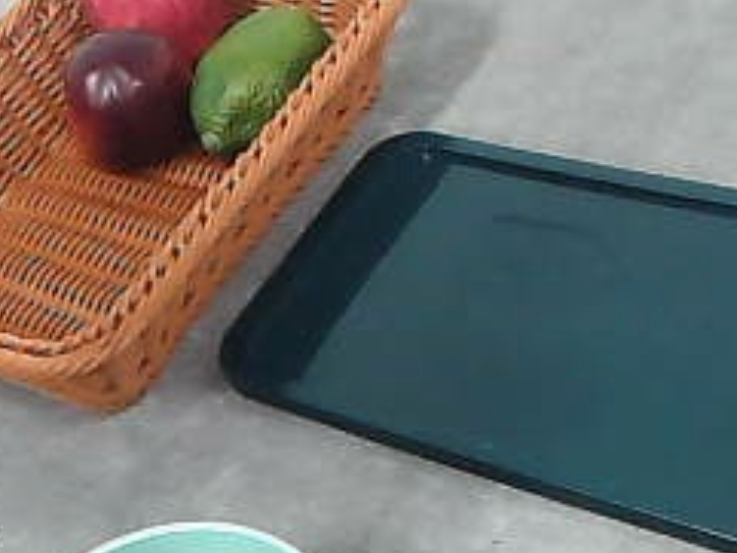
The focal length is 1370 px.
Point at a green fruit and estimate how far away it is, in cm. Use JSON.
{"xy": [261, 59], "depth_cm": 60.3}
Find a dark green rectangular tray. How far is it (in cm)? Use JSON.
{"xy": [729, 368], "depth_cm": 50.1}
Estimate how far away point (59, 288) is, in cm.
61.6
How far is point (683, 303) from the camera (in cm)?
52.7
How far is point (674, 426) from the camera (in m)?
0.49
